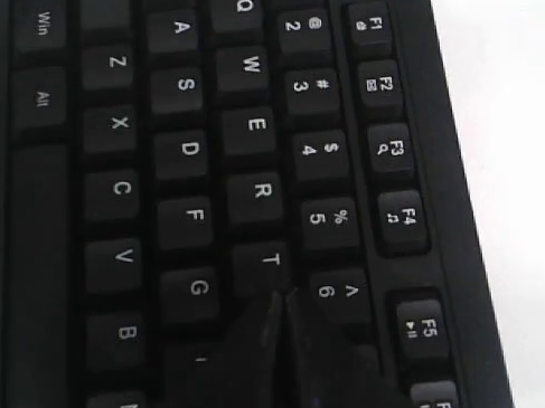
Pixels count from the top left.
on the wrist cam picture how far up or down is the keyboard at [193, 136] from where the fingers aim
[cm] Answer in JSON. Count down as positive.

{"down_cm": -3.8}

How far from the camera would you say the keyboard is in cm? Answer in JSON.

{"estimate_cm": 15.2}

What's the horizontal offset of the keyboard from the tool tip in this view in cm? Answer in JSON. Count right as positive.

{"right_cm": -2.4}

